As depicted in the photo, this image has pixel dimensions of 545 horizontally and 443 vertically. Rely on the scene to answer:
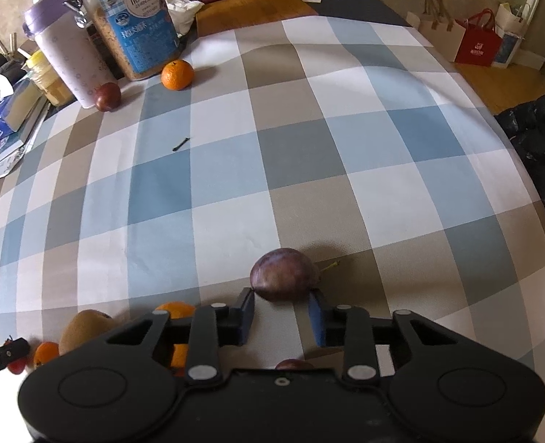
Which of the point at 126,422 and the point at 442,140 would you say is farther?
the point at 442,140

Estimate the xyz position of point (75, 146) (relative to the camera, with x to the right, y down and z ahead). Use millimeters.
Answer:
(-261, -101, 279)

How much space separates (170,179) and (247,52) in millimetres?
185

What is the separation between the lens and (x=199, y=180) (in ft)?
0.75

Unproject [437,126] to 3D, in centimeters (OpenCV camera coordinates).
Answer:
(16.5, -9.7, 22.6)

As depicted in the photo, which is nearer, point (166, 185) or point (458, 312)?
point (458, 312)

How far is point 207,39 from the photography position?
0.30 m

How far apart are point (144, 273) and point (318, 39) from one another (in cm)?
33.0

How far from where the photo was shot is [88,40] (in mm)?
234

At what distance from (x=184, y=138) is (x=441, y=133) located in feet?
0.84

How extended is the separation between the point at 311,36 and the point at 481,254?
1.035ft

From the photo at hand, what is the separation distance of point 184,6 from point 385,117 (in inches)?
15.30

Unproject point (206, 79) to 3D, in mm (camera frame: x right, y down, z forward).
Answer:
(-80, -169, 286)

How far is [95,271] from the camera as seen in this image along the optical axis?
0.676 ft

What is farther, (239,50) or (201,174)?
(239,50)

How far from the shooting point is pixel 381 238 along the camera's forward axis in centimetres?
19.0

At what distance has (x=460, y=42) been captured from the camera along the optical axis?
3.852ft

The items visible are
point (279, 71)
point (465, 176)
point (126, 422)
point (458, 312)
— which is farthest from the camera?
point (279, 71)

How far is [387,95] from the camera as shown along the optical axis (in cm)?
24.5

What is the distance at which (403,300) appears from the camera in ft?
0.56

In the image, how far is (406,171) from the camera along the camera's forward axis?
21.0 centimetres

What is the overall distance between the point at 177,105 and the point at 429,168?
10.48 inches

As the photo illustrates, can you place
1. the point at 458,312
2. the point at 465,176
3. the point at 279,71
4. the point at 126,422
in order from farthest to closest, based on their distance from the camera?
the point at 279,71
the point at 465,176
the point at 458,312
the point at 126,422
